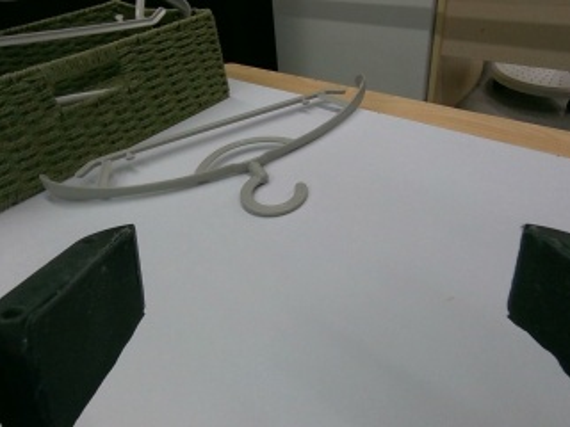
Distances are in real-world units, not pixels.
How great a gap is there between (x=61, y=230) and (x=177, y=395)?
225 millimetres

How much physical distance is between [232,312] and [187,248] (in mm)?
84

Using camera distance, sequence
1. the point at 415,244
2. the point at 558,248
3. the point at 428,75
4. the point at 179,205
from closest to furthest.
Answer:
the point at 558,248 < the point at 415,244 < the point at 179,205 < the point at 428,75

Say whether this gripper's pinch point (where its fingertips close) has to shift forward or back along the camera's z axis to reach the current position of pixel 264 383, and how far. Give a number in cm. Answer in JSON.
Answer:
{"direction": "forward", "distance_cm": 11.7}

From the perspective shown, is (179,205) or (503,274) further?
(179,205)

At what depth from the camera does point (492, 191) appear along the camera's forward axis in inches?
13.39

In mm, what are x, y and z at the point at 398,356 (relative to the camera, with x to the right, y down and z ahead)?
(68, 87, 232)

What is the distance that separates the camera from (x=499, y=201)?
32.8 cm

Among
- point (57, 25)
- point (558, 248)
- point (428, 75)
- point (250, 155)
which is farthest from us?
point (428, 75)

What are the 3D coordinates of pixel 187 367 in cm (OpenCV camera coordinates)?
(-6.1, 9.7, 24.3)

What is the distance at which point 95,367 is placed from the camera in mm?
72

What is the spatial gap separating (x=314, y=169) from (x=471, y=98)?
168.9 centimetres

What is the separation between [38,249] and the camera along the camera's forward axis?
35.1cm

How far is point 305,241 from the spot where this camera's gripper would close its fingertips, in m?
0.208

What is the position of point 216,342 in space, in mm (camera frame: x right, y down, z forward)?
(-45, 85, 255)

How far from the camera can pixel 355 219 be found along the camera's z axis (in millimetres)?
333

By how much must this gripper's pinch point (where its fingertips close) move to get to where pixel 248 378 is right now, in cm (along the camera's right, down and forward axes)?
(-3.2, 9.3, 12.1)

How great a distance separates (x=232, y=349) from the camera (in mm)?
249

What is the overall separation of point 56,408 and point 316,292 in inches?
8.85

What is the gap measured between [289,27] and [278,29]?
5.8 centimetres

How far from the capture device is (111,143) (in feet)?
1.532

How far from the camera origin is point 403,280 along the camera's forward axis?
27.6cm

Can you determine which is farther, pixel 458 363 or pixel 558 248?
pixel 458 363

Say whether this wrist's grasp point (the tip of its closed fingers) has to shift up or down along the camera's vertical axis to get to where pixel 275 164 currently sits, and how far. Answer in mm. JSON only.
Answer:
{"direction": "up", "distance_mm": 59}

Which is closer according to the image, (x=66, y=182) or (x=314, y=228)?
(x=314, y=228)

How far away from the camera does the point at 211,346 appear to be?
0.831 feet

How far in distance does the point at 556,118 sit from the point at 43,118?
1.809m
